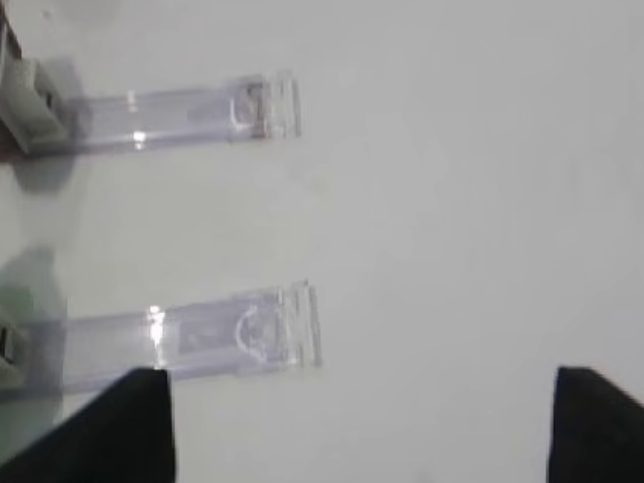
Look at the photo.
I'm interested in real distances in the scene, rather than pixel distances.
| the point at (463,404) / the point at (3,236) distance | 235 mm |
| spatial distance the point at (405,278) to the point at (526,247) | 60 mm |
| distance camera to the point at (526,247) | 351 mm |
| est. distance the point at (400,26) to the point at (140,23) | 148 mm |
